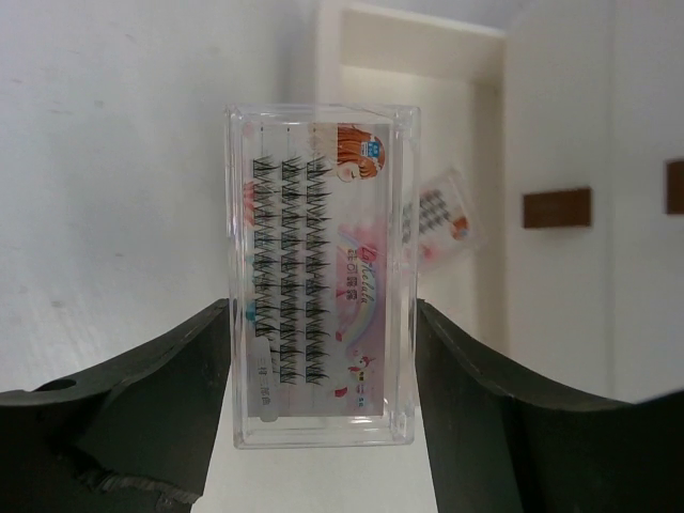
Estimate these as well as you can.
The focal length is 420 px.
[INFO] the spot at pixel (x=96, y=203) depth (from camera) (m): 0.26
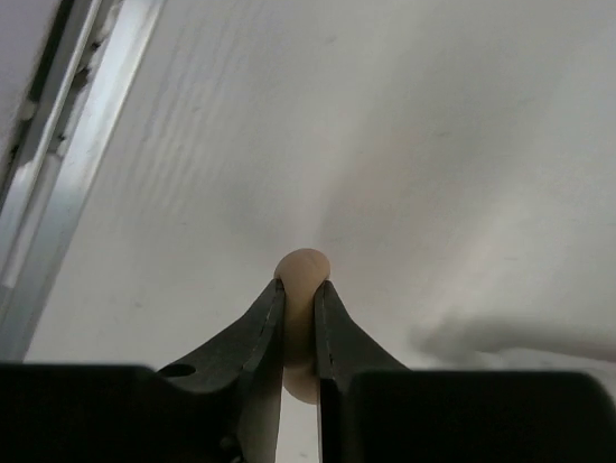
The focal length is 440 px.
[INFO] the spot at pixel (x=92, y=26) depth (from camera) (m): 0.19
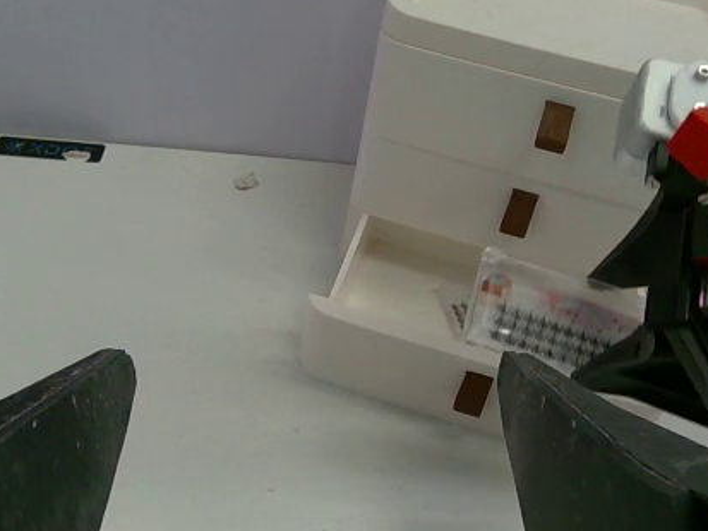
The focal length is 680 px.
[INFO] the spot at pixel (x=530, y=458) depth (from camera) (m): 0.13
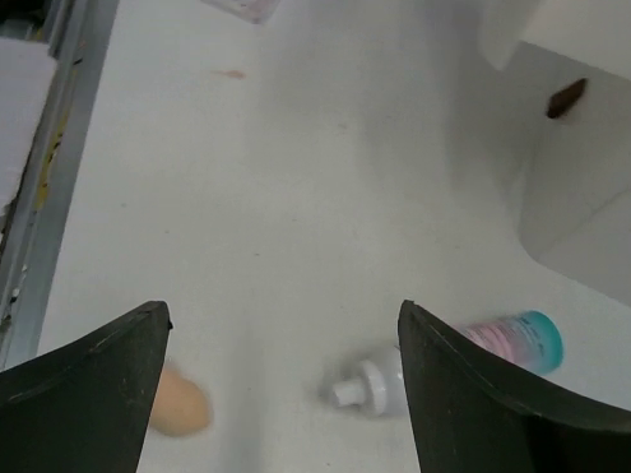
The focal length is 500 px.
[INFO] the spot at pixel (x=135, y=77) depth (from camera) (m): 0.41
